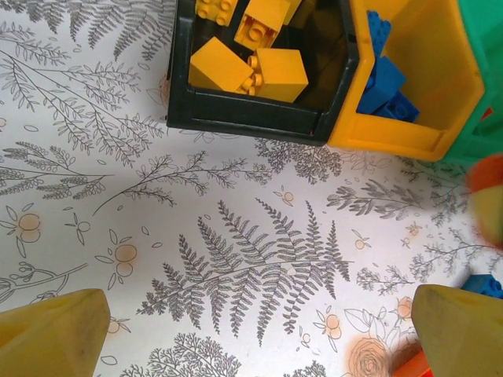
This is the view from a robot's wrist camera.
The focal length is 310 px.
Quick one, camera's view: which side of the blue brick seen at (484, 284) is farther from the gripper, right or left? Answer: right
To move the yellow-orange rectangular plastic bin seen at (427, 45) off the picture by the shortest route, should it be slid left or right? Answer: right
